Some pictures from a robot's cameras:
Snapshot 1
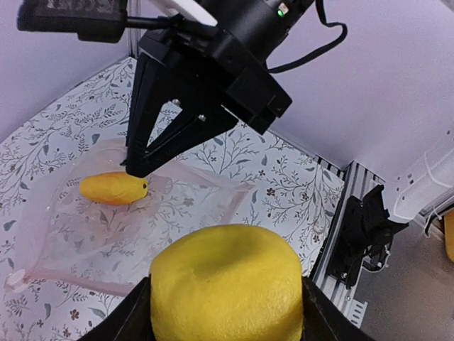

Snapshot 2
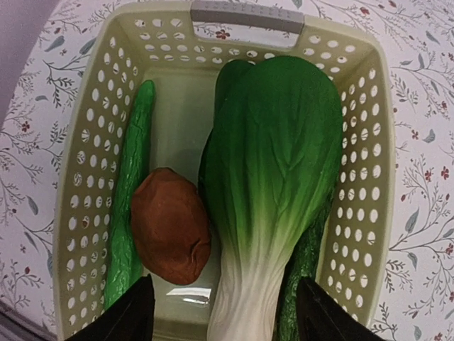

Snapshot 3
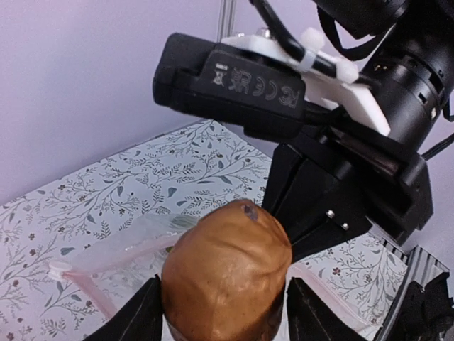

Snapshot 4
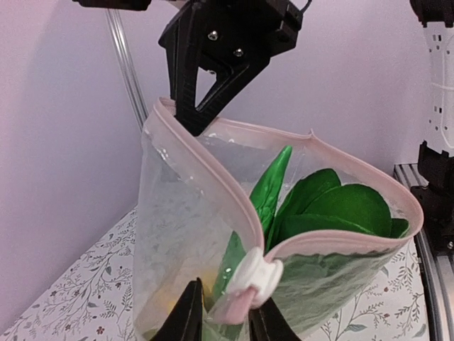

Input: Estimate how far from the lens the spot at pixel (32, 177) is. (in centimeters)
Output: The picture puts the spot at pixel (32, 177) at a depth of 43.3 cm.
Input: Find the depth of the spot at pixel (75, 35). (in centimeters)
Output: The estimated depth of the spot at pixel (75, 35) from the camera is 52.0 cm.
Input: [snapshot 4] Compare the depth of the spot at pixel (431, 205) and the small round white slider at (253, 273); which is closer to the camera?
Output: Between the spot at pixel (431, 205) and the small round white slider at (253, 273), the one closer to the camera is the small round white slider at (253, 273).
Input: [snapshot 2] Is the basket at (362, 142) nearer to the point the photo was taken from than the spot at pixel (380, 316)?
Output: yep
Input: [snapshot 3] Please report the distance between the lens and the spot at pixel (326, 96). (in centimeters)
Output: The z-distance from the camera to the spot at pixel (326, 96) is 9.7 cm.
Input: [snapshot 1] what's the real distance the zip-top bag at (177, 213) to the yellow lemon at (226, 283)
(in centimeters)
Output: Straight-line distance, the zip-top bag at (177, 213) to the yellow lemon at (226, 283): 34.8 cm.
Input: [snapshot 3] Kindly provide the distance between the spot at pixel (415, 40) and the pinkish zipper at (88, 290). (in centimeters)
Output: The estimated distance from the pinkish zipper at (88, 290) to the spot at pixel (415, 40) is 49.6 cm.
